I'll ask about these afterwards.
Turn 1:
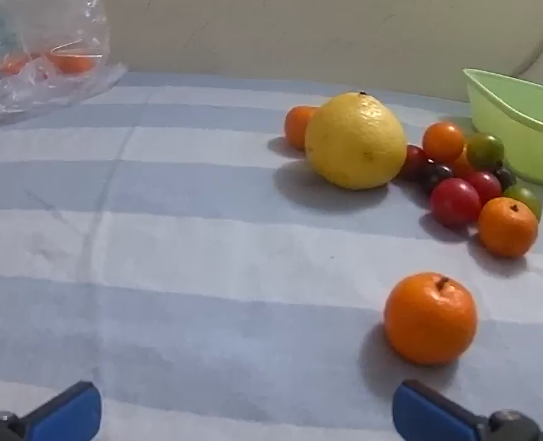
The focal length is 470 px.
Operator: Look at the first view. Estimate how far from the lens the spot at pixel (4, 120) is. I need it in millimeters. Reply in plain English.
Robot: Looking through the camera, the spot at pixel (4, 120) is about 375 mm away.
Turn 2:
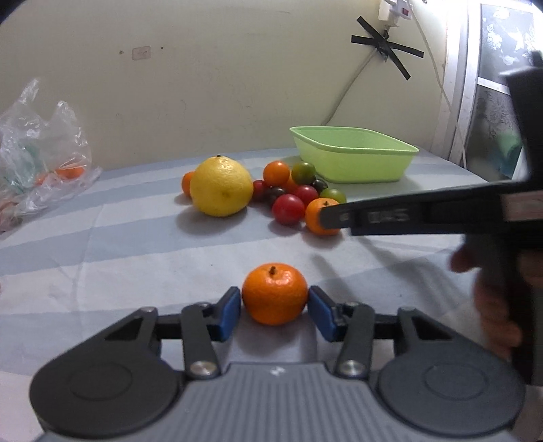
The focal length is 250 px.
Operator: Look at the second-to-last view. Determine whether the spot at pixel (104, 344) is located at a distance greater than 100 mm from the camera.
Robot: Yes.
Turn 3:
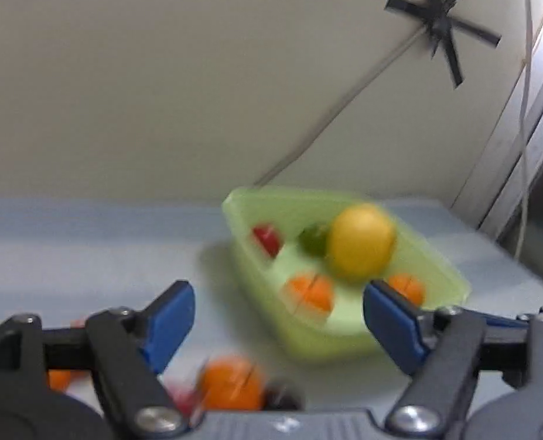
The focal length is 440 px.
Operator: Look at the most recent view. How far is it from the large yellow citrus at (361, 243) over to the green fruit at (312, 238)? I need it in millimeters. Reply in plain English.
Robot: A straight line from the large yellow citrus at (361, 243) to the green fruit at (312, 238) would be 54 mm long.
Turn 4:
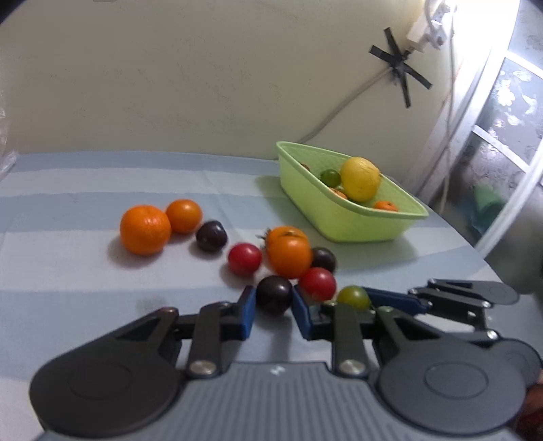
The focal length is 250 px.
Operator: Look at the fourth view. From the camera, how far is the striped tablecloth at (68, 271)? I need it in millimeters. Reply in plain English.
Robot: The striped tablecloth at (68, 271) has a depth from the camera of 130 mm.
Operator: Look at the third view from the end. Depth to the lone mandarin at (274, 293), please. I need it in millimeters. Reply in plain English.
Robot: From the lens, the lone mandarin at (274, 293) is about 134 mm away.
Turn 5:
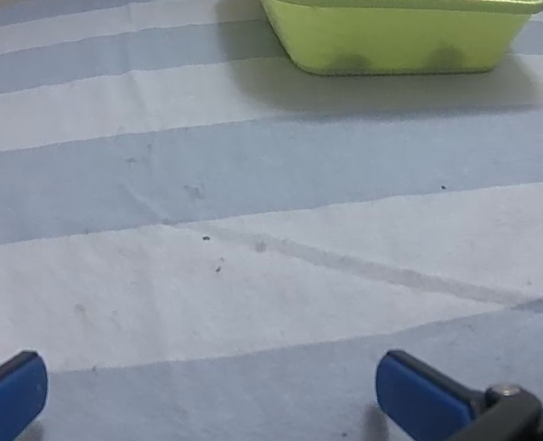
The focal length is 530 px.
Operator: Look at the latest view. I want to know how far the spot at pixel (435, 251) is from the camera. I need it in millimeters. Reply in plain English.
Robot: The spot at pixel (435, 251) is at a depth of 201 mm.
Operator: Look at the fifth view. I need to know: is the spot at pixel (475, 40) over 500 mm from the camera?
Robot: No.
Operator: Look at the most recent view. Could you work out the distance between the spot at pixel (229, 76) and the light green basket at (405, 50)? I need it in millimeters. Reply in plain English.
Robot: The distance of the spot at pixel (229, 76) from the light green basket at (405, 50) is about 99 mm.
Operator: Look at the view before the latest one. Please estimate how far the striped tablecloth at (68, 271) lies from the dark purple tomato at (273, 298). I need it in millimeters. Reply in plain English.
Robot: The striped tablecloth at (68, 271) and the dark purple tomato at (273, 298) sit about 146 mm from each other.
